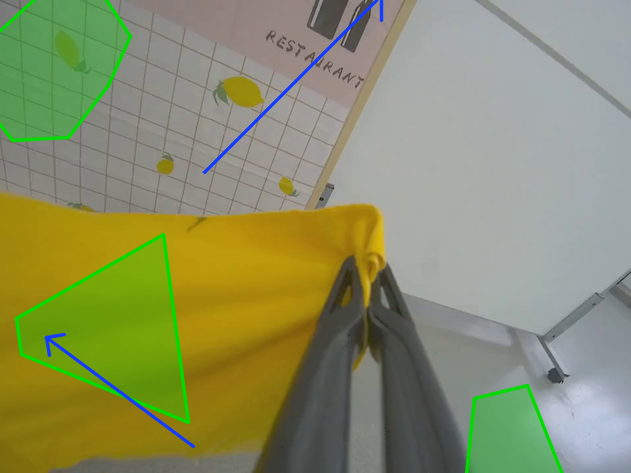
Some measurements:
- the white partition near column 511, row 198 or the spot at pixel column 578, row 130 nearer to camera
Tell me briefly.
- I'd say the spot at pixel column 578, row 130.
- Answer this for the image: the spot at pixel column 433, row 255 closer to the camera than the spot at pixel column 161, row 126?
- no
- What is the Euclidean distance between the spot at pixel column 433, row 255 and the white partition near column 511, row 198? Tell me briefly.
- My estimate is 0.293 meters.
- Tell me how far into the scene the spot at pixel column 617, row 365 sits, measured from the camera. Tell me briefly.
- That's 1.489 meters.
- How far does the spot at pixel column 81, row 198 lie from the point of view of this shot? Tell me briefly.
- Roughly 0.744 meters from the viewpoint.
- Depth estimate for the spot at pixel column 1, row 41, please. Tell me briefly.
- 0.563 meters, roughly.
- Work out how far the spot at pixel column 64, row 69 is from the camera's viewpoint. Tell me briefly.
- I'd say 0.587 meters.
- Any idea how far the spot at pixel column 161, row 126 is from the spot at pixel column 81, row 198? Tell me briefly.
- They're about 0.265 meters apart.
